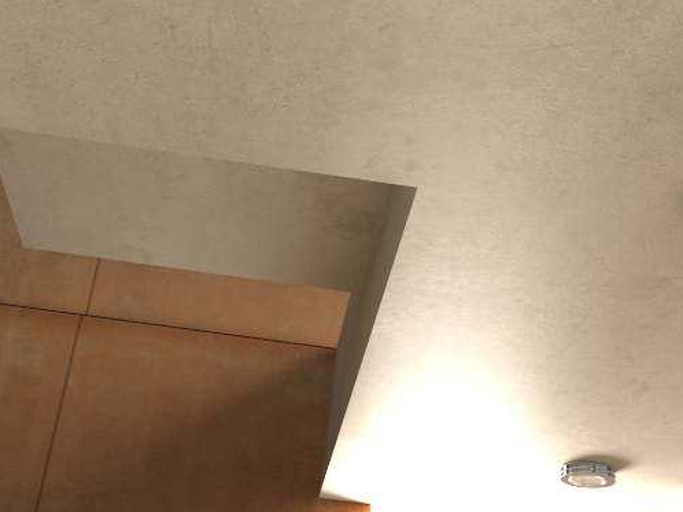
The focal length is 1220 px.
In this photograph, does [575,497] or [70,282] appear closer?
[575,497]

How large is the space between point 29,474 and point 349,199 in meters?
2.10

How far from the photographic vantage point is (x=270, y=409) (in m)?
4.75

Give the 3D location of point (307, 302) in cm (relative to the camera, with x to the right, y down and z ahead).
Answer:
(-14, 19, 505)

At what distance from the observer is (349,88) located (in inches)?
81.3

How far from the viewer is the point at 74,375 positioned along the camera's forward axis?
15.5ft

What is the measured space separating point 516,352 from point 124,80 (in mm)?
1375

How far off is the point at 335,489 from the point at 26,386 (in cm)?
124

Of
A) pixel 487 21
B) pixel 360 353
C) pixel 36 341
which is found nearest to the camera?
pixel 487 21

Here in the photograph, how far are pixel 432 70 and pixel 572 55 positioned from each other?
0.76ft

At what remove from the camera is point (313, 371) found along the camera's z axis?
482 centimetres

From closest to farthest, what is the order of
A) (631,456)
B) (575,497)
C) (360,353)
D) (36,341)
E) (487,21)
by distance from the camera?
(487,21)
(360,353)
(631,456)
(575,497)
(36,341)

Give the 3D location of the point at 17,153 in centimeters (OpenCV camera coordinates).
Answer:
(-81, -26, 305)

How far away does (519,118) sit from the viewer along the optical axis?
2089 mm

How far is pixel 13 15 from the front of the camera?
77.9 inches

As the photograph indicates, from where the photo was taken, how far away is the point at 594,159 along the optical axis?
7.18ft

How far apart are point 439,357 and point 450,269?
0.55 m

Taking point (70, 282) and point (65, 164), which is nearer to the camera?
point (65, 164)

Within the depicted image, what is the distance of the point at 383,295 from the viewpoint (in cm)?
285

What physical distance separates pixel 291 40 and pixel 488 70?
1.07ft

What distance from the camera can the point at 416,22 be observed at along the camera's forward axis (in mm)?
1872

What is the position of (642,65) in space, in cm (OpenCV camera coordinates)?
(48, -30, 191)

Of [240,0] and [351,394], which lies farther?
[351,394]
